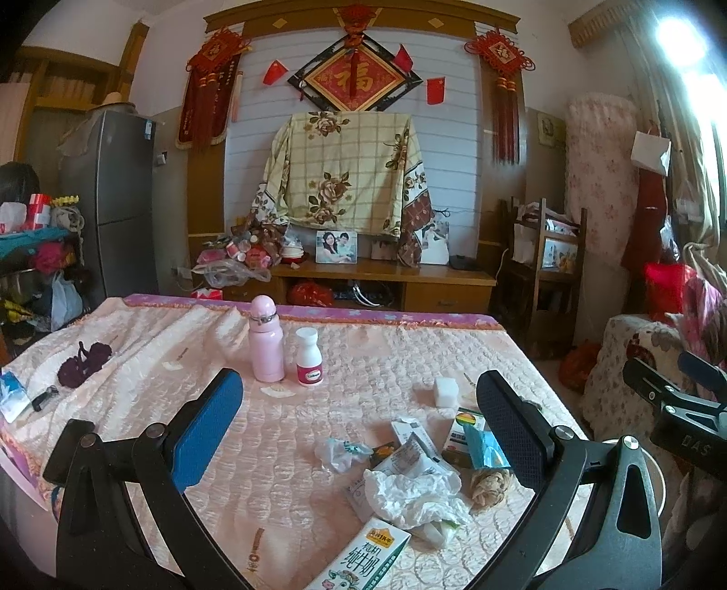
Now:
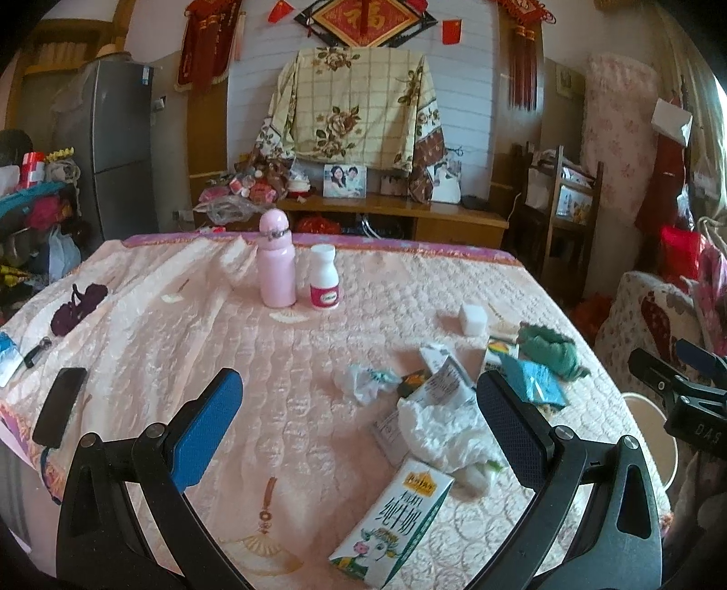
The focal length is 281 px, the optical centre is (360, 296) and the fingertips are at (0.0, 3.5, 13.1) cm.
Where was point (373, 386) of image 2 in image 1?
[347, 457]
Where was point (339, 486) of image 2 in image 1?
[315, 537]
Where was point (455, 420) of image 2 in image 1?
[414, 486]
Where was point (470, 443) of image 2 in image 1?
[424, 506]
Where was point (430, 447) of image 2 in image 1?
[389, 509]
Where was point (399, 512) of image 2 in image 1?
[361, 559]
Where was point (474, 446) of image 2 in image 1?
[428, 508]
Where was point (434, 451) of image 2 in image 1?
[392, 512]
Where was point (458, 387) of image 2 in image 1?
[418, 459]
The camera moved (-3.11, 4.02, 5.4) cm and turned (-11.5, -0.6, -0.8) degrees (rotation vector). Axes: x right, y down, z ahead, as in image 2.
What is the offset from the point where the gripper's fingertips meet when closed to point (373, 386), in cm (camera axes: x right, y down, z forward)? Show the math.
In image 1: (347, 457)
Lens distortion: too large to triangulate
Depth by eye ≈ 31.3 cm
Right of the camera ≈ 1.5 cm
Down from the camera ≈ 10.4 cm
From the fingertips = (right, down, depth) − fingertips = (1.5, 10.4, 31.3) − (0.0, 3.5, 13.1) = (1.5, 6.9, 18.2) cm
Would the fingertips close on that exact spot? no
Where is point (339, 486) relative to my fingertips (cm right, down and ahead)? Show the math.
In image 1: (315, 537)
Lens distortion: too large to triangulate
Depth by eye ≈ 22.2 cm
Right of the camera ≈ -2.0 cm
Down from the camera ≈ 18.1 cm
From the fingertips = (right, down, depth) − fingertips = (-2.0, 18.1, 22.2) − (0.0, 3.5, 13.1) = (-2.0, 14.6, 9.1) cm
Would the fingertips close on that exact spot? no
